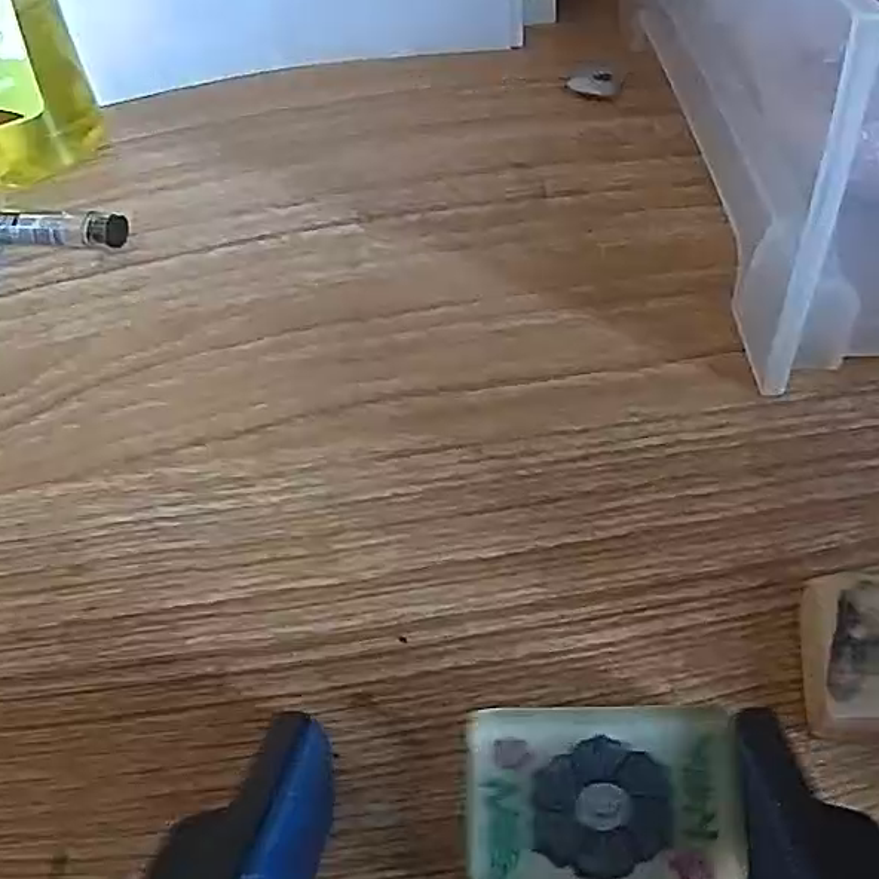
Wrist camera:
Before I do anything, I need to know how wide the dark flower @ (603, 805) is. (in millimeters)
Approximately 19 millimeters.

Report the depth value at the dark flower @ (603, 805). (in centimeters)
Approximately 11.2 centimeters.

